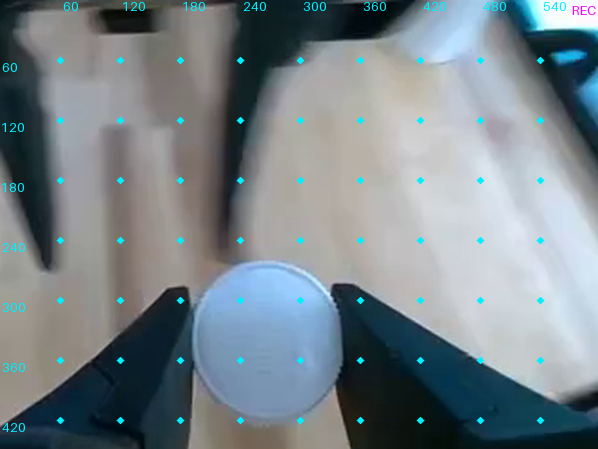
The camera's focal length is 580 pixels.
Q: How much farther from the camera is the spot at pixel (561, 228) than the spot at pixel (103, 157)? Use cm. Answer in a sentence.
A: Relative to the camera, the spot at pixel (561, 228) is deeper than the spot at pixel (103, 157) by 11.7 centimetres.
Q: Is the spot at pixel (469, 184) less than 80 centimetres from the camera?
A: yes
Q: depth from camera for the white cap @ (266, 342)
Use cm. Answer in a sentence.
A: In camera coordinates, the white cap @ (266, 342) has a depth of 9.7 centimetres.
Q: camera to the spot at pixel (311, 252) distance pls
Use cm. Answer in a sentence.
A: Measured from the camera, the spot at pixel (311, 252) is 37.1 centimetres away.
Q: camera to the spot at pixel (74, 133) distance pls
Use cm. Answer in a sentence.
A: In this image, the depth of the spot at pixel (74, 133) is roughly 35.3 centimetres.
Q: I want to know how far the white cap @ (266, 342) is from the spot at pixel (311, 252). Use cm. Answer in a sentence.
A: The spot at pixel (311, 252) lies at a distance from the white cap @ (266, 342) of about 27.5 centimetres.
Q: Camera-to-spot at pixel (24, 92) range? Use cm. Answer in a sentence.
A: The camera sees the spot at pixel (24, 92) at a depth of 16.2 centimetres.
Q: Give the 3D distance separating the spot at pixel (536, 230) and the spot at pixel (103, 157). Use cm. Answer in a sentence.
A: The spot at pixel (536, 230) and the spot at pixel (103, 157) sit about 31.6 centimetres from each other.
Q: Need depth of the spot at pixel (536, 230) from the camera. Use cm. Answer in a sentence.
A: From the viewpoint of this photo, the spot at pixel (536, 230) is 45.7 centimetres away.
